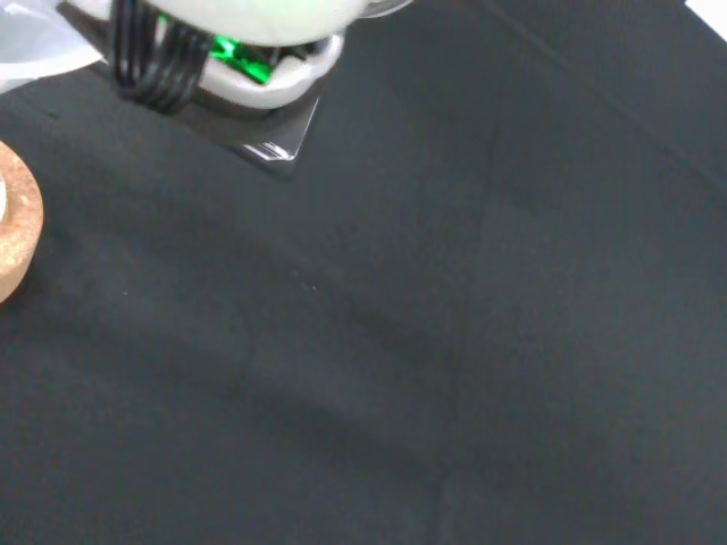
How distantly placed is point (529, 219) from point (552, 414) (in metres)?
0.150

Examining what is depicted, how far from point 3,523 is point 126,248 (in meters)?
0.129

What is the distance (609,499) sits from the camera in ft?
1.398

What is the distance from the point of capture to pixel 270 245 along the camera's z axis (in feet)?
1.227

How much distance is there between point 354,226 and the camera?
1.357 ft

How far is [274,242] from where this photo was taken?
37.7cm

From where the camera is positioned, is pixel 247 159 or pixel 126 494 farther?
pixel 247 159

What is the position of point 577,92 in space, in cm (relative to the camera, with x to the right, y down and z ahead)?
(19.3, -16.6, 63.8)

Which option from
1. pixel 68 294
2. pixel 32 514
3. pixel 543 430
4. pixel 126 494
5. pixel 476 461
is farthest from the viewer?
pixel 543 430

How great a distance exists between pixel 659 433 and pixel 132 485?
356 mm

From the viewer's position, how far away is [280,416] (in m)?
0.332

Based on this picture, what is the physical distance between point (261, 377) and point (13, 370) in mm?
107

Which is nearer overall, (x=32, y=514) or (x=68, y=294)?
(x=32, y=514)

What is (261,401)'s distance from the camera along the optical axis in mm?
331

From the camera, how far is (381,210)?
0.432 metres

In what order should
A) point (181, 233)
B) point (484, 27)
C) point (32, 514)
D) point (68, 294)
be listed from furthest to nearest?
1. point (484, 27)
2. point (181, 233)
3. point (68, 294)
4. point (32, 514)

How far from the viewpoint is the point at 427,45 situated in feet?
1.775

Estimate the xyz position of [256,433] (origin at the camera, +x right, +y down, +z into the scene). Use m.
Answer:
(-0.051, 0.074, 0.322)

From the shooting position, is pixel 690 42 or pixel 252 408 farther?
pixel 690 42

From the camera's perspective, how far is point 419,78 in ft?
1.693

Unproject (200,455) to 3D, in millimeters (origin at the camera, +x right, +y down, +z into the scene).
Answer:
(-72, 79, 303)

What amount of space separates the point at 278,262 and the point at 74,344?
114mm

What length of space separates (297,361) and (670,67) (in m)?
0.634
